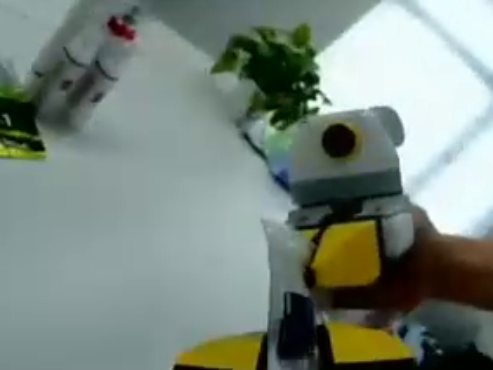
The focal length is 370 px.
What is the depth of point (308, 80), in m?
1.190
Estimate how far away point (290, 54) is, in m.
1.164
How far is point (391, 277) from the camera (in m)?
0.265
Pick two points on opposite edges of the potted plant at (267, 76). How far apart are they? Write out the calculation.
True size ≈ 37.5 cm
Opposite edges: (255, 28), (282, 129)
Size in the image = sqrt((282 - 255)^2 + (129 - 28)^2) = 105 px
